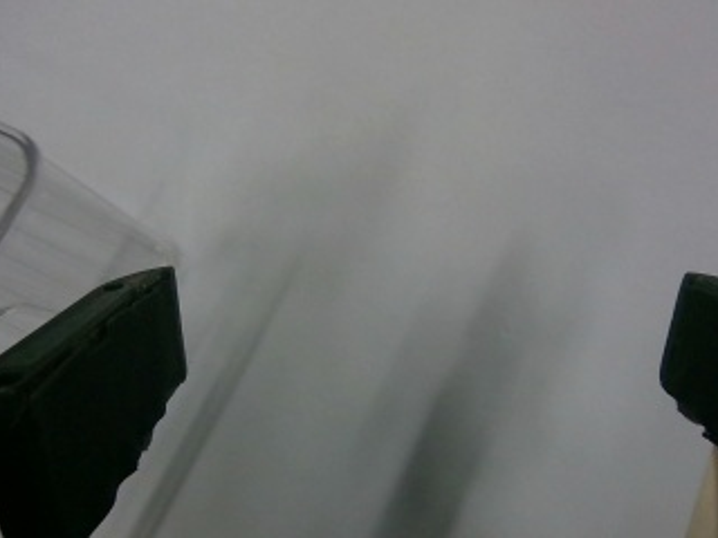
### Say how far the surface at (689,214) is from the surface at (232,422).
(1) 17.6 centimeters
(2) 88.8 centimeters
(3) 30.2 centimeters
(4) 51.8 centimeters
1

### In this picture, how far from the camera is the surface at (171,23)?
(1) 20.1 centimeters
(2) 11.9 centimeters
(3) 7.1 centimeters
1

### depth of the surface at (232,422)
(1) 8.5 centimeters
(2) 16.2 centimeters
2

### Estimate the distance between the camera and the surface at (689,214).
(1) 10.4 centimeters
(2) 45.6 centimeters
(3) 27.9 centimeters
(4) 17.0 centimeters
4

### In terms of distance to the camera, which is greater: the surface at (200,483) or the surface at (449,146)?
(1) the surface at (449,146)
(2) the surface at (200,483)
1

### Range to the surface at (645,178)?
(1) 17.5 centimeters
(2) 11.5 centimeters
1

